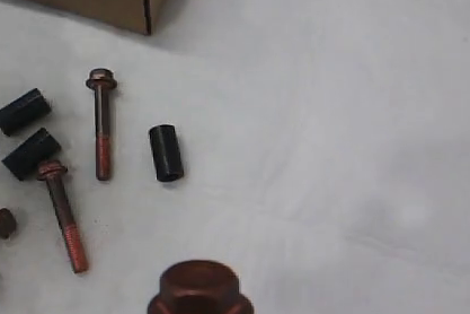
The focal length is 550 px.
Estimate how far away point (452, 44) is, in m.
0.380
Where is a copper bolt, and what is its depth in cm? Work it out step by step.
Location: (51, 171)
Edge pixels: (50, 160), (75, 272)
Size in pixels = sqrt((75 - 50)**2 + (272 - 160)**2) = 115 px
True size ~ 7.2 cm
Depth = focal length * true size / size in pixels = 550 * 7.2 / 115 = 34.4 cm
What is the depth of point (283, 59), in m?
0.379
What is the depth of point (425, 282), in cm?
34.0
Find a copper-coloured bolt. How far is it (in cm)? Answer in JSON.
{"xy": [198, 305], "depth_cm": 10.0}
